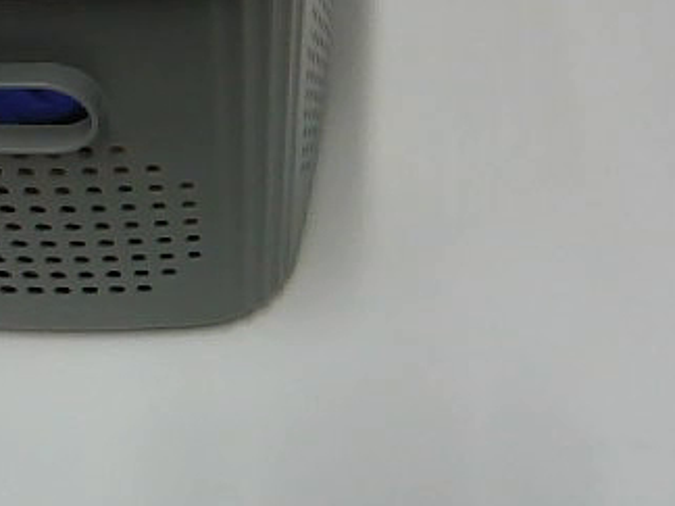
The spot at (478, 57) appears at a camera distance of 537 millimetres.
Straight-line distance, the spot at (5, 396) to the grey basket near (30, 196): 102 millimetres.
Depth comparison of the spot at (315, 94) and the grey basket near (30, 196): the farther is the spot at (315, 94).
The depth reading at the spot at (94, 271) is 381 millimetres.
